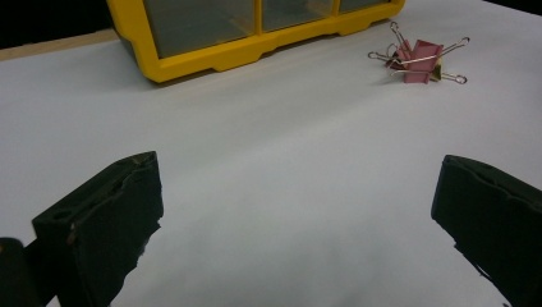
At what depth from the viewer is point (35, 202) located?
18.6 cm

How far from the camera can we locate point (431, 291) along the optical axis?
153mm

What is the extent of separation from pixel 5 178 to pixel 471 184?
27.6 cm

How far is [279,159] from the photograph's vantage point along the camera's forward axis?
22.1 cm

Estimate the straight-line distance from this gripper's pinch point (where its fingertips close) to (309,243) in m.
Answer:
0.076

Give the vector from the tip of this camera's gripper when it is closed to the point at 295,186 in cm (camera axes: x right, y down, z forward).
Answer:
(0.9, 1.6, 8.9)

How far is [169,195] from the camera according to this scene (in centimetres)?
19.4

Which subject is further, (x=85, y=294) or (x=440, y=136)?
(x=440, y=136)

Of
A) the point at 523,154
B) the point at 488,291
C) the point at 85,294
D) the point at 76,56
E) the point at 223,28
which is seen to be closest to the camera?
the point at 85,294

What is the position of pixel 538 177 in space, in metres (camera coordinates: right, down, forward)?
(0.208, 0.018, 0.214)

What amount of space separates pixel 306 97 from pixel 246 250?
17.0cm

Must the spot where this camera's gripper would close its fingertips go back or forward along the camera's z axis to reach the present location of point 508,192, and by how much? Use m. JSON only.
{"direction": "back", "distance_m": 0.046}

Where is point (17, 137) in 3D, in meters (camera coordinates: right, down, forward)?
(-0.212, -0.014, 0.230)

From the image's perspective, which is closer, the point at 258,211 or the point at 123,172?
the point at 123,172

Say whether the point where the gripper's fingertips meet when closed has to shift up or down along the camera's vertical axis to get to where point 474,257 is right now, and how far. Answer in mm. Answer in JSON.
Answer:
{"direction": "down", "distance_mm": 21}

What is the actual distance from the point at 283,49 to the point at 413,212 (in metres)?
0.255

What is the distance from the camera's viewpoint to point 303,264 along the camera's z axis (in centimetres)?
16.2

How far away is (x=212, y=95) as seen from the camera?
0.280 m

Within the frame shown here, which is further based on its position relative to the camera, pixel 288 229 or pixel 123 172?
pixel 288 229

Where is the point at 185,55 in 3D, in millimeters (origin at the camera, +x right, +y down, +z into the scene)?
(-88, -102, 286)

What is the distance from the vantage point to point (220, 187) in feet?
0.655

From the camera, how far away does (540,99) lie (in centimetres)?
29.1

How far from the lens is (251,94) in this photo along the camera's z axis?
0.930 feet

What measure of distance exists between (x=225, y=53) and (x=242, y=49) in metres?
0.021

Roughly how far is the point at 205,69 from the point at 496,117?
30.4 centimetres

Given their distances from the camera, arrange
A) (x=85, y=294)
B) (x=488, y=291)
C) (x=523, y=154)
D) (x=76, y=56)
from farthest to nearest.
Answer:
(x=76, y=56)
(x=523, y=154)
(x=488, y=291)
(x=85, y=294)
